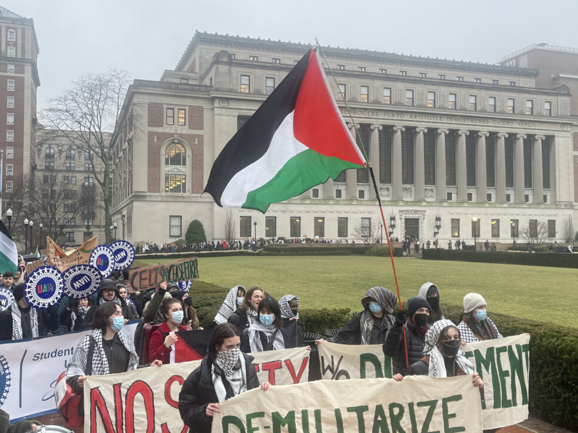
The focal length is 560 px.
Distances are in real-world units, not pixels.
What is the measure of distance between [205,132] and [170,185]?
807 centimetres

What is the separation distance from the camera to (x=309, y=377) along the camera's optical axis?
7987 mm

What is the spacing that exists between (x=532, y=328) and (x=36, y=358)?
7.42m

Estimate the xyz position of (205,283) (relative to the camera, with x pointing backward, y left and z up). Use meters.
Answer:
(-20.94, 3.18, -2.52)

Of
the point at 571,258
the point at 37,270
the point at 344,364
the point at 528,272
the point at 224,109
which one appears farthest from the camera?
the point at 224,109

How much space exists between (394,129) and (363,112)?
5.43m

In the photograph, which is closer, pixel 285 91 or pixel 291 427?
pixel 291 427

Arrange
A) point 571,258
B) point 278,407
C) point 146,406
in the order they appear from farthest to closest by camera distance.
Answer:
point 571,258 > point 146,406 > point 278,407

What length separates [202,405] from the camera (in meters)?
4.74

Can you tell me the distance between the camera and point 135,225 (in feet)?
224

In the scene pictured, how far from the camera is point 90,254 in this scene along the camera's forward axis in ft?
48.8

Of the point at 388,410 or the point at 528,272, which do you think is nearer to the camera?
the point at 388,410

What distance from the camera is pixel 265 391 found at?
15.6 feet

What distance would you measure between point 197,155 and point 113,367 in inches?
2599

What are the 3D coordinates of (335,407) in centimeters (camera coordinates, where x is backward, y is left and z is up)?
(-504, -42, -172)

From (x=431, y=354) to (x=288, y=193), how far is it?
297 cm

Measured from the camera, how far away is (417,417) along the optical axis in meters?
5.35

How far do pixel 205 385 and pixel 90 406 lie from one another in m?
1.64

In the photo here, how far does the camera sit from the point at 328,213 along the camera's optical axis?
76269 millimetres

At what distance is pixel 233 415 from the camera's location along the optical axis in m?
4.64

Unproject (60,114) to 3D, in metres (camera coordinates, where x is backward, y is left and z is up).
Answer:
(-52.97, 22.14, 9.92)

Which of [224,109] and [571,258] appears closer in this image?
[571,258]

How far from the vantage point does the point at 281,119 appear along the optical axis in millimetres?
7710
